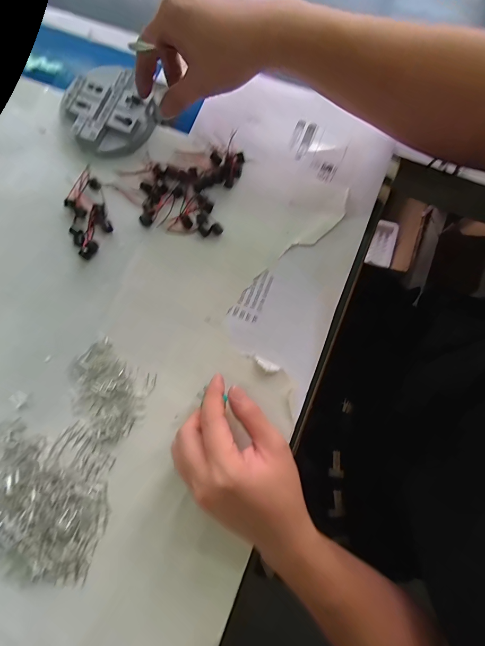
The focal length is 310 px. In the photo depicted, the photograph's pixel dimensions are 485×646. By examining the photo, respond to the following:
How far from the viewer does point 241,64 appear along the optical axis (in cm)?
27.5

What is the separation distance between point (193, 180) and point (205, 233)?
65 mm

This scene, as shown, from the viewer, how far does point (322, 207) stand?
33.1cm

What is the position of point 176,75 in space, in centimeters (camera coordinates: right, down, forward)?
(-6.8, -25.5, 32.0)

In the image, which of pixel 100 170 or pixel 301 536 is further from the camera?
pixel 100 170

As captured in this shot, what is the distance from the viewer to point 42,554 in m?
0.275

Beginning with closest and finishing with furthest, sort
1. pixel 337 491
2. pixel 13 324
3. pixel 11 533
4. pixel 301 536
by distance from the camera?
pixel 301 536, pixel 11 533, pixel 13 324, pixel 337 491

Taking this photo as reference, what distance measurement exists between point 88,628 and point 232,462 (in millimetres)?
240

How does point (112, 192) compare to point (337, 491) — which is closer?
point (112, 192)

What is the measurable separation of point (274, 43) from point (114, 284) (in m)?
0.259

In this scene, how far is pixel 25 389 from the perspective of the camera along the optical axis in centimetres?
31.1

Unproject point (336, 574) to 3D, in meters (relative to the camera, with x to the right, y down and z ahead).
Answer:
(0.075, 0.201, 0.248)

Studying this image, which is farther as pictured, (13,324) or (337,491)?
(337,491)

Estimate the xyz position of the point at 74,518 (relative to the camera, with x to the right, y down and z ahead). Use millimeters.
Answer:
(-152, 177, 281)

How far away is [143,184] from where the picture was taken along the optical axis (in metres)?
0.338

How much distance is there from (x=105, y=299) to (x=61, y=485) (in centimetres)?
18.0

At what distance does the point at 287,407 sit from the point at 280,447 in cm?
4.6

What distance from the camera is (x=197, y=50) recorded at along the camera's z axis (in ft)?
0.884

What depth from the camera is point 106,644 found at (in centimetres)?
29.6

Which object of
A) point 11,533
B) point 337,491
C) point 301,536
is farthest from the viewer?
point 337,491

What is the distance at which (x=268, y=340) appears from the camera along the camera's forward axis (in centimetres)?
31.2

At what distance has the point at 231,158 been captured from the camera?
1.112 feet

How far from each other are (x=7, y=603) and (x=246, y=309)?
34.7 centimetres
